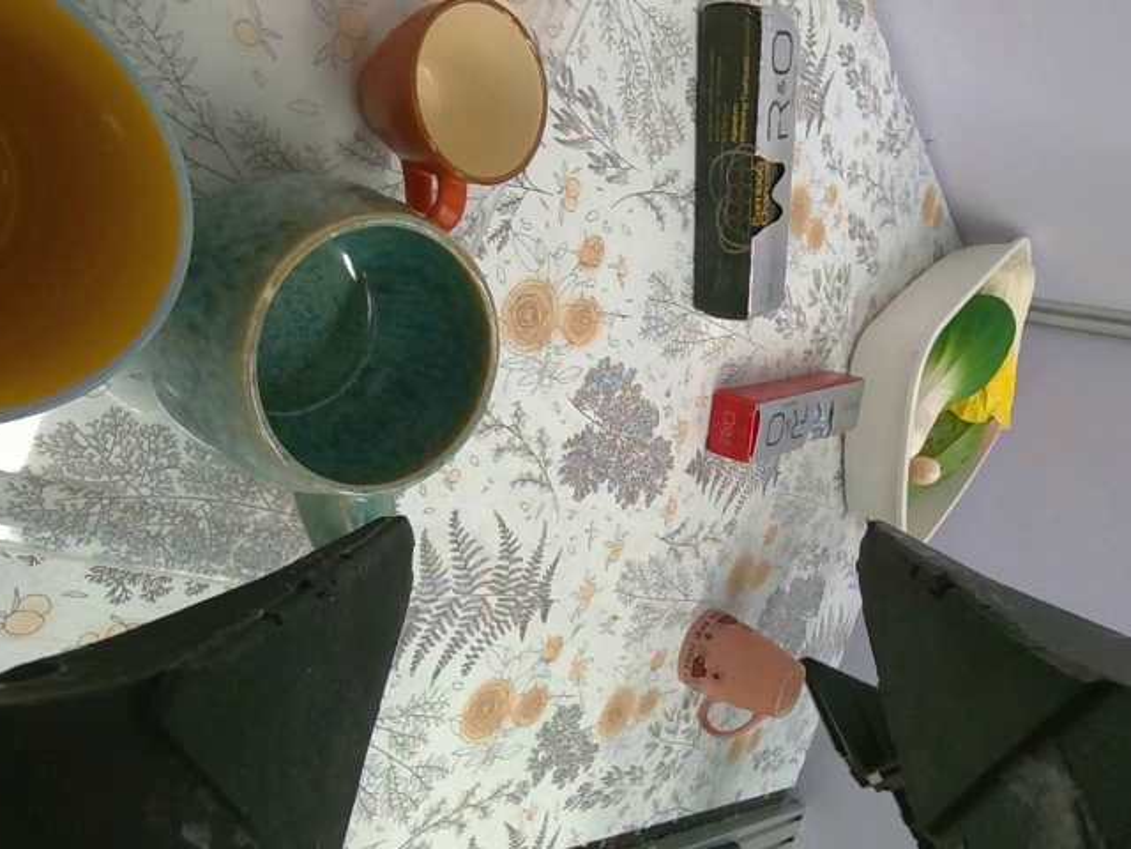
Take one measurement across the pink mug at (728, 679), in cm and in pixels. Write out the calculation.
Physical span: about 9.7 cm
Opposite edges: (681, 650), (785, 714)
Span in the image = sqrt((785 - 681)^2 + (714 - 650)^2) = 122 px
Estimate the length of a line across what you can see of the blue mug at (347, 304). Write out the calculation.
Physical span: about 9.5 cm
Opposite edges: (219, 452), (422, 218)
Span in the image = sqrt((422 - 219)^2 + (452 - 218)^2) = 310 px
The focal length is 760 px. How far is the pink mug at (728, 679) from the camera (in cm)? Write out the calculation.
Distance = focal length * physical span / span in the image = 760 * 9.7 / 122 = 60.4 cm
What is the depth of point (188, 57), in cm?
25.3
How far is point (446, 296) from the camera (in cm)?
27.7
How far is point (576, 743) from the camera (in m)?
0.545
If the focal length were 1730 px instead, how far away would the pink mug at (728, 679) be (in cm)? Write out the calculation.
Distance = focal length * physical span / span in the image = 1730 * 9.7 / 122 = 137.5 cm
